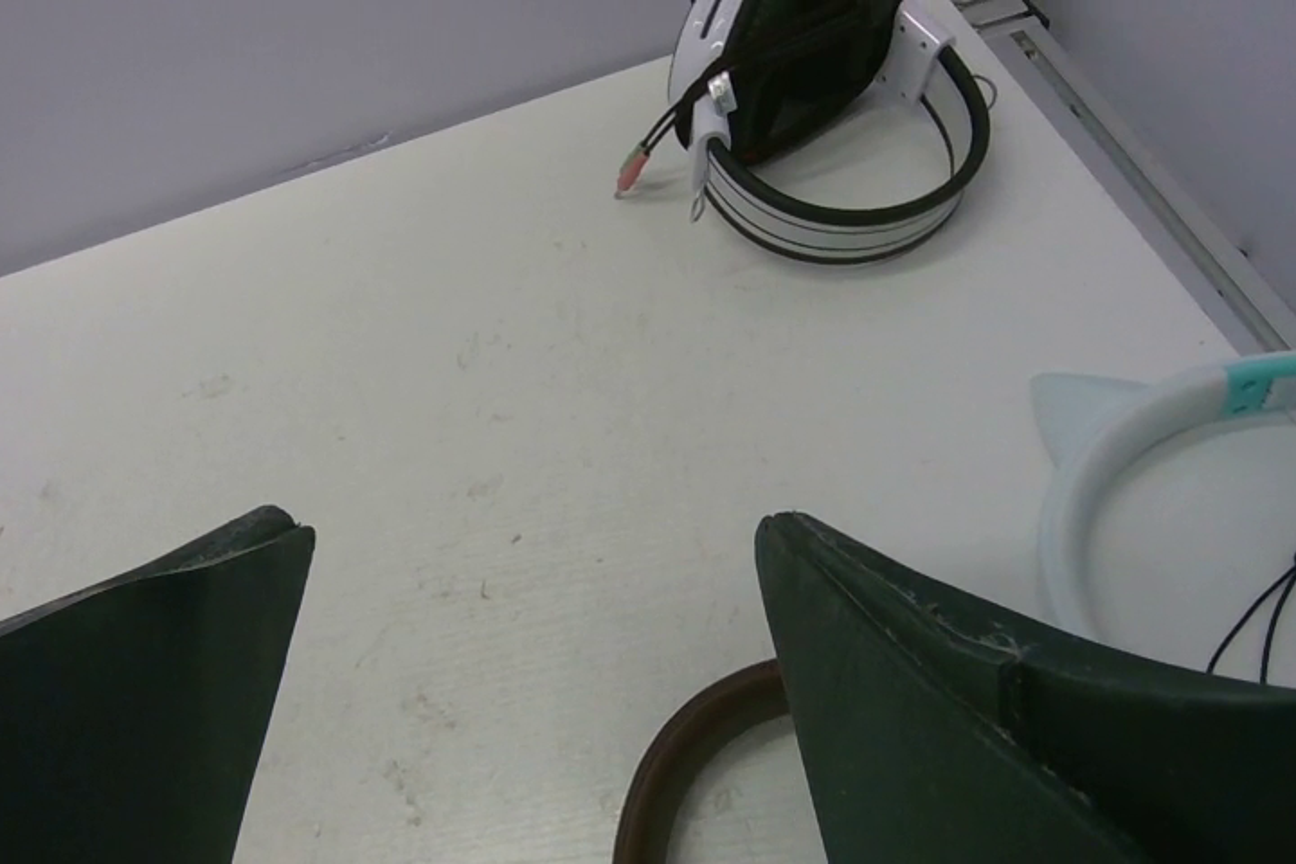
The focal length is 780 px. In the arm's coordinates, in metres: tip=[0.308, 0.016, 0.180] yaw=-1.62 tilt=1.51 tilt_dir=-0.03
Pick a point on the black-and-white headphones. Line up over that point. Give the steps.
Black-and-white headphones: pixel (776, 58)
Where the gripper would land: (676, 735)
Gap right in the image: about 0.093 m
Gap up in the image: about 0.314 m
Image right, in the arm's axes = (cos(yaw), sin(yaw)) = (cos(-1.62), sin(-1.62)) = (-0.049, -0.999)
Image up, in the arm's axes = (-sin(yaw), cos(yaw)) = (0.999, -0.049)
Move = gap right * image right + gap up * image up = 0.093 * (-0.049, -0.999) + 0.314 * (0.999, -0.049) = (0.309, -0.108) m
New position = tip + move = (0.308, 0.016) + (0.309, -0.108) = (0.617, -0.092) m
Length of the move = sqrt(0.309^2 + (-0.108)^2) = 0.327 m
Lined up before the move (within 0.02 m)? 0.327 >= 0.02, so no
